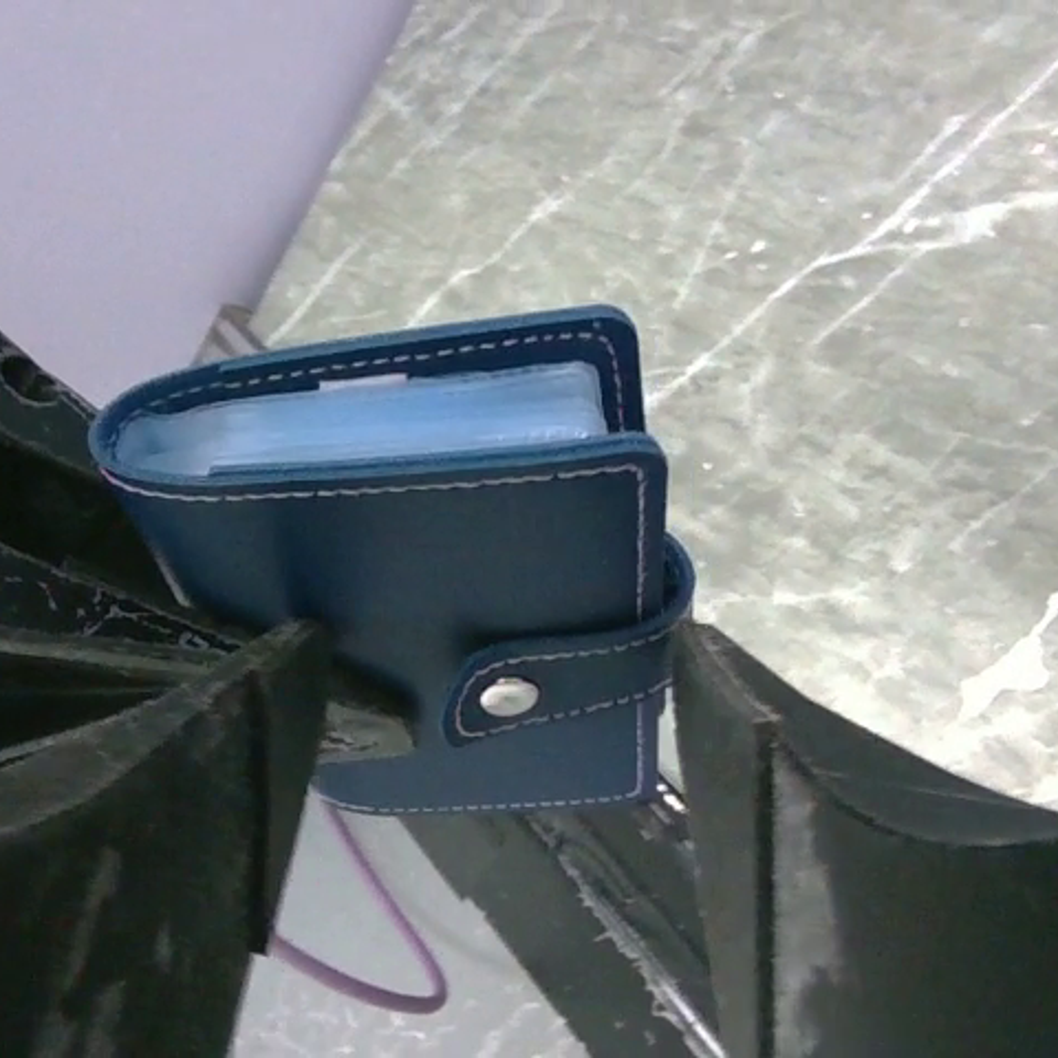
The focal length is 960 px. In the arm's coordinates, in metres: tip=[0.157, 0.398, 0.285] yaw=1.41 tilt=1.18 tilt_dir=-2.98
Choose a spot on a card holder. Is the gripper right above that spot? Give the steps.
Card holder: at (483, 563)
Going straight down, the gripper lands at: (493, 644)
Gap right in the image: about 0.013 m
Gap up in the image: about 0.009 m
Image right, in the arm's axes = (cos(yaw), sin(yaw)) = (cos(1.41), sin(1.41)) = (0.160, 0.987)
Image up, in the arm's axes = (-sin(yaw), cos(yaw)) = (-0.987, 0.160)
Move = gap right * image right + gap up * image up = 0.013 * (0.160, 0.987) + 0.009 * (-0.987, 0.160) = (-0.007, 0.014) m
Goal = tip + move = (0.157, 0.398) + (-0.007, 0.014) = (0.150, 0.412) m
Length of the move = sqrt((-0.007)^2 + 0.014^2) = 0.016 m
Lined up (within 0.02 m)? 0.016 < 0.02, so yes
